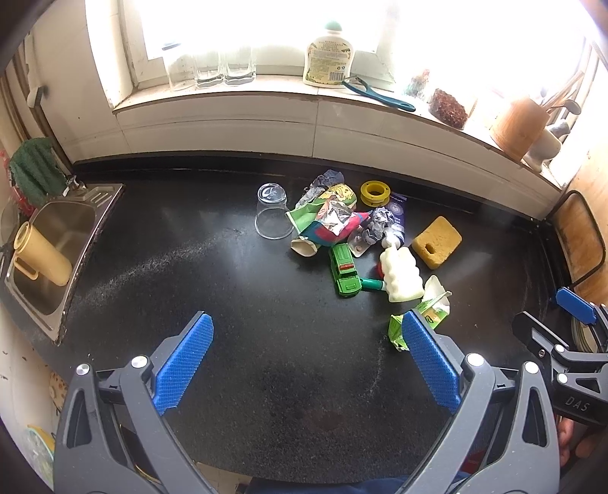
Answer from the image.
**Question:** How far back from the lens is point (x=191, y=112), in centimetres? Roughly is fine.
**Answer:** Estimated at 35 cm.

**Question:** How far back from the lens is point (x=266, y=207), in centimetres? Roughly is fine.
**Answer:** Estimated at 33 cm.

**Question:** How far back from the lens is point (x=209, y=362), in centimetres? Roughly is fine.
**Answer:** Estimated at 27 cm.

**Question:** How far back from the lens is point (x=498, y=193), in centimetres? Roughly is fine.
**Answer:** Estimated at 40 cm.

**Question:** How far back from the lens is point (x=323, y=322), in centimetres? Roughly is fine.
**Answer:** Estimated at 31 cm.

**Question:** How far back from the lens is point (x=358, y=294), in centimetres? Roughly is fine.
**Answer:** Estimated at 33 cm.

